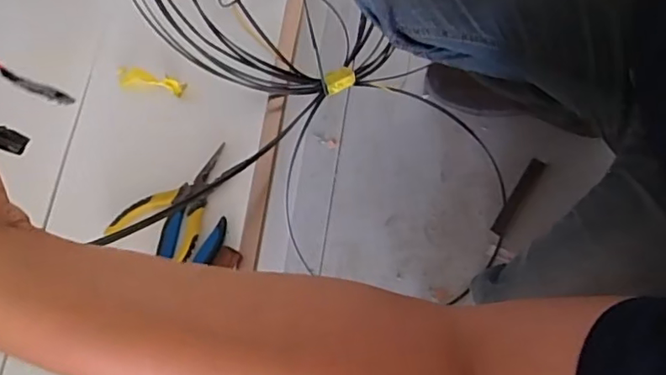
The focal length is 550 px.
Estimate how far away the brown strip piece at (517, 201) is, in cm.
76.3
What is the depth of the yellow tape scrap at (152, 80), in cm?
62.9
